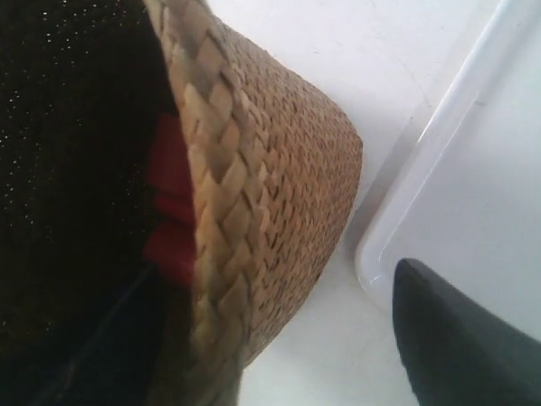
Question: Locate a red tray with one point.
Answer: not in the image

